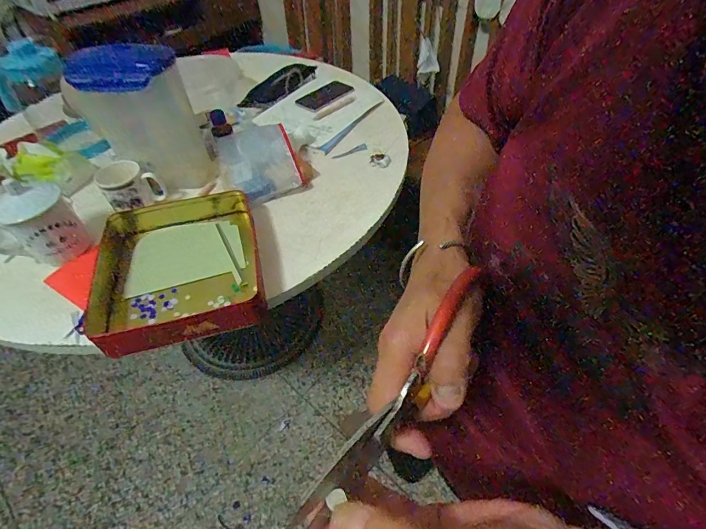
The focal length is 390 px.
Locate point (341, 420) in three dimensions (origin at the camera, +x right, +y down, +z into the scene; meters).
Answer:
(-0.036, 0.478, 1.177)

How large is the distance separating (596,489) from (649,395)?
6.9 centimetres

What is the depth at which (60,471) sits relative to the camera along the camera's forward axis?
3.632 feet

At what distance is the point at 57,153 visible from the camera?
791 millimetres

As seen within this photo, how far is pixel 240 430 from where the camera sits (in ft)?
3.860

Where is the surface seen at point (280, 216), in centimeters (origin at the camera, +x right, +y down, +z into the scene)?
(-13.7, -9.2, 72.7)

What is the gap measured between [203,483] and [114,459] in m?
0.287

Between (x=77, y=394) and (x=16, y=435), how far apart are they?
0.182 metres

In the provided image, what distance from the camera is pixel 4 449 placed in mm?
1153

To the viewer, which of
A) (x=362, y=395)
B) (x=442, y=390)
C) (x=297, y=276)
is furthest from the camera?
(x=362, y=395)

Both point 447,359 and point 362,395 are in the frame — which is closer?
point 447,359

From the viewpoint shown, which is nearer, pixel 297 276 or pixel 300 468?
pixel 297 276

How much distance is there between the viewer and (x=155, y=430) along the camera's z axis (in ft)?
3.869

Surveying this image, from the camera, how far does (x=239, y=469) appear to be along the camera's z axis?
109.9 centimetres

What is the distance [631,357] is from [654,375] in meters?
0.016

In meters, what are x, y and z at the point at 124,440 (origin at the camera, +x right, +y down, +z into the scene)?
(-0.688, 0.531, 1.161)

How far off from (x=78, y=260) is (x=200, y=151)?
0.311 metres

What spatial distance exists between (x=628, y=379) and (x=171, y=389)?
1.317 meters

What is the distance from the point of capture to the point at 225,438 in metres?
1.162

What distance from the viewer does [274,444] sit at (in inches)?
44.93

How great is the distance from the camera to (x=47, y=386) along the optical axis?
127.6 cm

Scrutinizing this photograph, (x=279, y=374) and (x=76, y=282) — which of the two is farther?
(x=279, y=374)

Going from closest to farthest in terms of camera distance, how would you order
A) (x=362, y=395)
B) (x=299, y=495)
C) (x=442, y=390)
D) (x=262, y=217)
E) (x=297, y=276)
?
(x=442, y=390) < (x=297, y=276) < (x=262, y=217) < (x=299, y=495) < (x=362, y=395)
